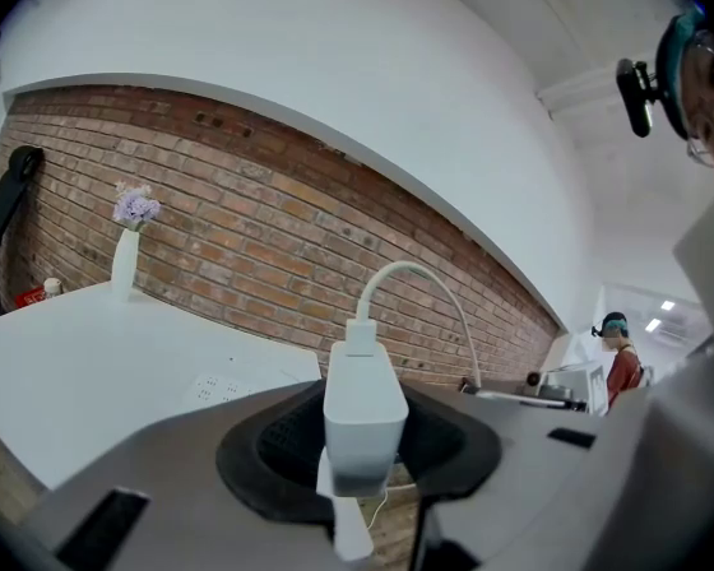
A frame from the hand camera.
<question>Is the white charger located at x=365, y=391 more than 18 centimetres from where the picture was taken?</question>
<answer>No.</answer>
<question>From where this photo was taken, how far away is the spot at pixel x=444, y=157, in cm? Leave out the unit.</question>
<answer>57.1</answer>
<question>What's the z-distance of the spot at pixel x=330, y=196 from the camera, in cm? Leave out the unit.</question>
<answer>62.3</answer>
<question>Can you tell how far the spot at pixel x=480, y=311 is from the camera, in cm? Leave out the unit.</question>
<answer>97.5</answer>
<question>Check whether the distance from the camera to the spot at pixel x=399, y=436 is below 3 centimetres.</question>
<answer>No.</answer>
